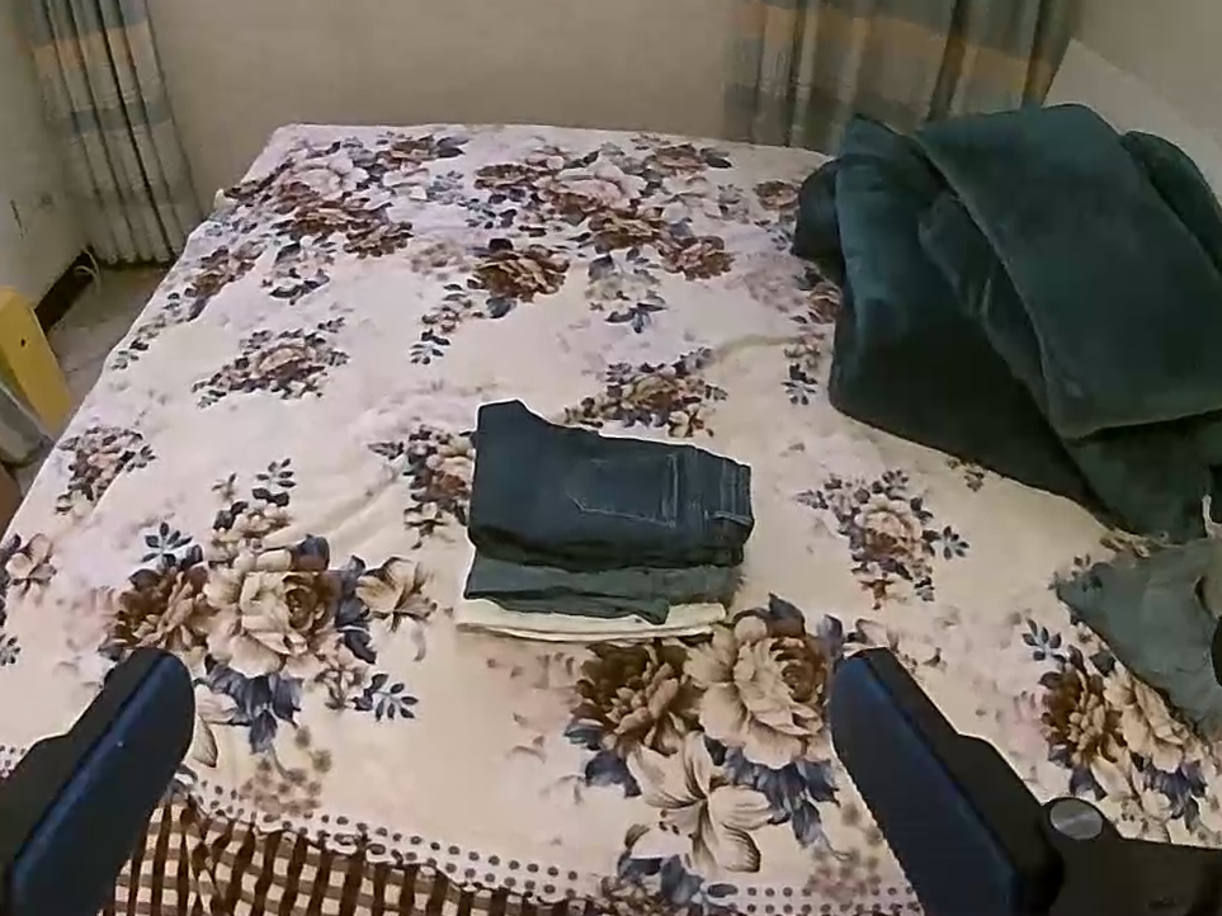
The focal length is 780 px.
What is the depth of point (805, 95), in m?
1.79
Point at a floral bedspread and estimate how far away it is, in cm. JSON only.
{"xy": [561, 860], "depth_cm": 66.4}
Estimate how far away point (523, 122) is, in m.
2.04
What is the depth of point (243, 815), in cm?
69.4
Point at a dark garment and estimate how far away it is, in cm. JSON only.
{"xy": [575, 500], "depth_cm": 86.0}
